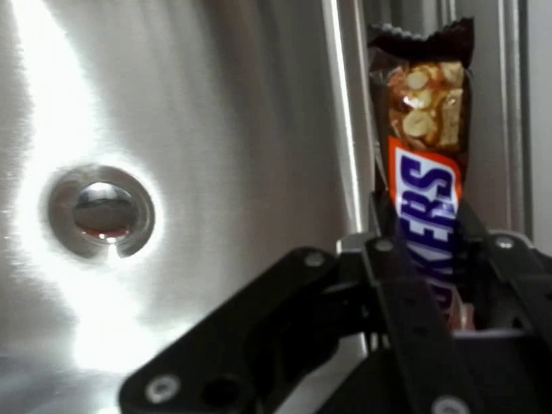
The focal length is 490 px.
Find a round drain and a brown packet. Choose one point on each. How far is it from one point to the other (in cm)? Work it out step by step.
Round drain: at (102, 210), depth: about 32.9 cm
Brown packet: at (420, 86), depth: about 14.1 cm
Offset in the image plane: about 18.6 cm
Depth offset = 32.9 - 14.1 = 18.8 cm
Total distance = sqrt(offset in the image plane^2 + depth offset^2) = sqrt(18.6^2 + 18.8^2) = 26.4 cm
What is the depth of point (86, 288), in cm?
33.9
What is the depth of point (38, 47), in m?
0.297
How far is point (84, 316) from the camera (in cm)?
34.3
